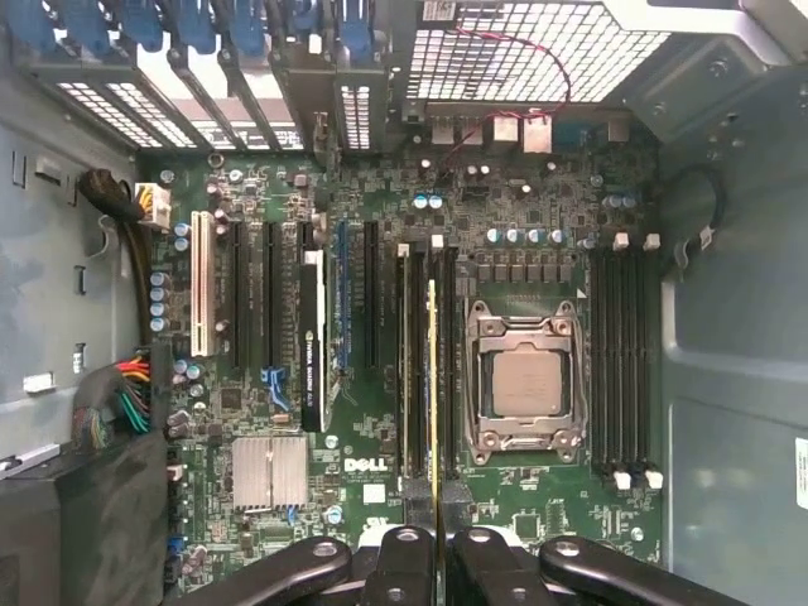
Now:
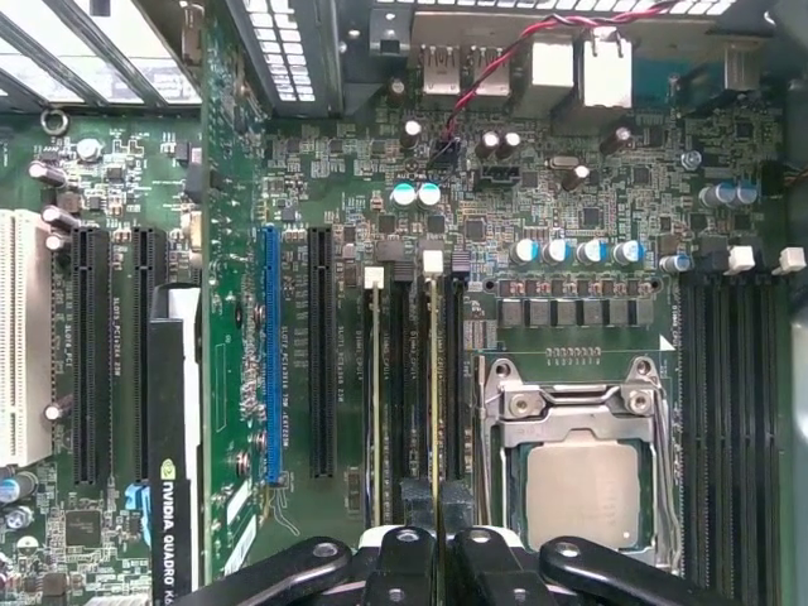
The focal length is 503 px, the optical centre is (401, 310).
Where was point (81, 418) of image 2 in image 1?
[235, 330]
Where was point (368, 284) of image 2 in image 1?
[400, 254]
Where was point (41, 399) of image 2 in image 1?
[211, 320]
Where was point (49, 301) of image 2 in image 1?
[213, 264]
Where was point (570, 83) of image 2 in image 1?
[516, 139]
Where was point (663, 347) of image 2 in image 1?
[579, 296]
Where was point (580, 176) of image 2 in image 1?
[525, 191]
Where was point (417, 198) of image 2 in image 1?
[428, 204]
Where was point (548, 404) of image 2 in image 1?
[506, 328]
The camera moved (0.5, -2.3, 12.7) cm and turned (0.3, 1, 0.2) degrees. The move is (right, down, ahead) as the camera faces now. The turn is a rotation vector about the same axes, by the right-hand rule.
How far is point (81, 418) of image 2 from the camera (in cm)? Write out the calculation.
Match in image 1: (235, 330)
Lens distortion: small
Without the rotation = (235, 330) rotated by (-0.3, -1, -0.2) degrees = (225, 333)
Parallax in x = 225 − 81 = 144 px
Pixels from centre = 225 − 401 = -176 px
Depth = (focal length × move right − pixels from centre × move ahead) / parallax = (503 × 0.5 − (-176) × 12.7) / 144 = (251.5 − (-2235.2)) / 144 = 2486.7 / 144 = 17.3 cm
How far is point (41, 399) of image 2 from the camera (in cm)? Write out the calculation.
Match in image 1: (211, 320)
Lens distortion: small
Without the rotation = (211, 320) rotated by (-0.3, -1, -0.2) degrees = (201, 323)
Parallax in x = 201 − 41 = 160 px
Pixels from centre = 201 − 401 = -200 px
Depth = (focal length × move right − pixels from centre × move ahead) / parallax = (503 × 0.5 − (-200) × 12.7) / 160 = (251.5 − (-2540)) / 160 = 2791.5 / 160 = 17.4 cm
